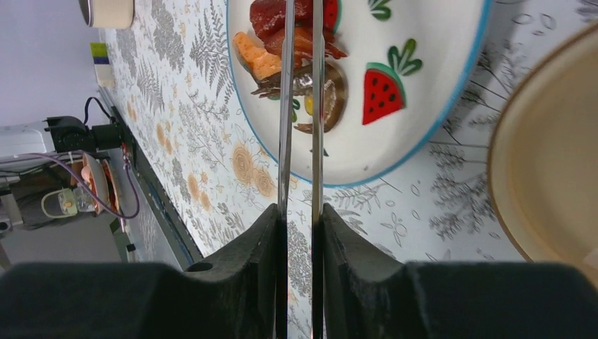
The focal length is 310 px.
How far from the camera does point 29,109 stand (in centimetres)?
88.7

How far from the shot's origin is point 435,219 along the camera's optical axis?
6.78 inches

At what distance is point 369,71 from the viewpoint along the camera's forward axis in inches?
6.91

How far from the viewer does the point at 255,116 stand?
26.0 cm

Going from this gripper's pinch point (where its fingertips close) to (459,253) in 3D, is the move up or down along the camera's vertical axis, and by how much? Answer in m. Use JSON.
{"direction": "down", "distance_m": 0.026}

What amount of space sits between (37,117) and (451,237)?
1.17m

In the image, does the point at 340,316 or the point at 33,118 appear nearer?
the point at 340,316

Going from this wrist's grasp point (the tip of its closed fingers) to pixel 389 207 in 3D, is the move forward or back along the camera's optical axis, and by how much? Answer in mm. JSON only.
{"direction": "forward", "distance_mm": 46}

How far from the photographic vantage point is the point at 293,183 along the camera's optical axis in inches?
10.58

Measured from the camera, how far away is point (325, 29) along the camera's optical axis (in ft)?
0.63

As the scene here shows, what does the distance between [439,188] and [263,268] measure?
11.9 cm

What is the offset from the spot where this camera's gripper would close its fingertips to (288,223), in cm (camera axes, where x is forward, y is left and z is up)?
(13.8, 1.1, -2.9)

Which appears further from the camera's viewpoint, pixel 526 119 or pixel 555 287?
pixel 526 119

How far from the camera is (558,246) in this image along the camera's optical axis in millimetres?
122

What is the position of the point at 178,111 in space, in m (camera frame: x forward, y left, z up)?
(0.449, 0.182, 0.091)

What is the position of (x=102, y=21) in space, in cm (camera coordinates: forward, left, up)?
(50.0, 33.0, 25.1)

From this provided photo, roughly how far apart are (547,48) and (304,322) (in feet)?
0.94

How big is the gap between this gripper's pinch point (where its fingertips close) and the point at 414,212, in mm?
76

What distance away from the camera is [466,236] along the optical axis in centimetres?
16.1

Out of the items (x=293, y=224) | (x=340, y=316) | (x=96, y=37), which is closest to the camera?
(x=340, y=316)

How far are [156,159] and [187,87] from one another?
24.8 cm

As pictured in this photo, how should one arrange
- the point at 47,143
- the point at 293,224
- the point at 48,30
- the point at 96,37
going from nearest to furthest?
the point at 293,224 < the point at 47,143 < the point at 48,30 < the point at 96,37

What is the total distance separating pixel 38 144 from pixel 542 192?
0.86 meters

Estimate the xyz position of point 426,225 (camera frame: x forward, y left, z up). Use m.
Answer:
(0.177, -0.073, -0.031)

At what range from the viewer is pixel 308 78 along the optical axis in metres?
0.20

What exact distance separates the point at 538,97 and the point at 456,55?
36 mm
